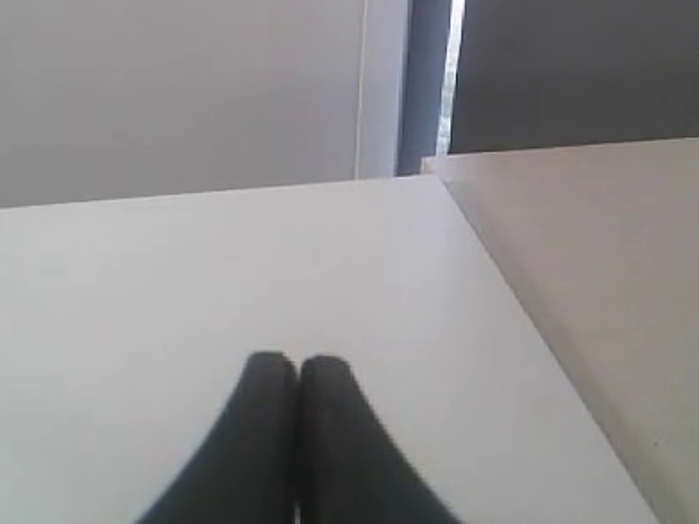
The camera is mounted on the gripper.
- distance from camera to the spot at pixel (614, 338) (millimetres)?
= 635
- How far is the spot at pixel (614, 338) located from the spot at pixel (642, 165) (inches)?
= 10.6
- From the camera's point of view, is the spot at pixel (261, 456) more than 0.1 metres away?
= No.
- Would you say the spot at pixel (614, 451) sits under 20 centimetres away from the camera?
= No.
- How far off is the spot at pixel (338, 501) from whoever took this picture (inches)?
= 3.2
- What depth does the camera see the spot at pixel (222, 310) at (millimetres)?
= 634
